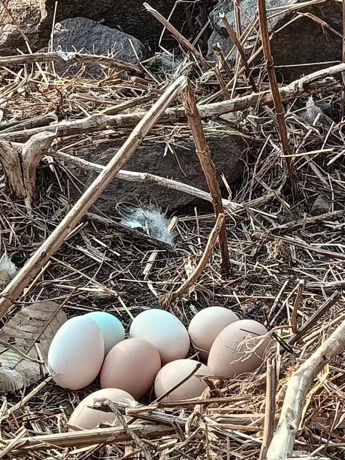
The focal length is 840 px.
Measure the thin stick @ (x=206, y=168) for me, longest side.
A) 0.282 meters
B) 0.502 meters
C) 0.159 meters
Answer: C
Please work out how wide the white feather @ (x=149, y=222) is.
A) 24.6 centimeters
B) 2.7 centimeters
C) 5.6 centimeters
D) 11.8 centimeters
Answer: B
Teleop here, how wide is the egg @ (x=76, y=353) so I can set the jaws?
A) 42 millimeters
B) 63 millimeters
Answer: A
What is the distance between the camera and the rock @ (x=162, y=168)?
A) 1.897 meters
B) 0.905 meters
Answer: B
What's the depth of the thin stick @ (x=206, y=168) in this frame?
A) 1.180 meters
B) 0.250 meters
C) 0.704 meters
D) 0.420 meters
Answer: C
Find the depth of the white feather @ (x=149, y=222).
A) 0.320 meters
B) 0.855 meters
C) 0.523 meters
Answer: B
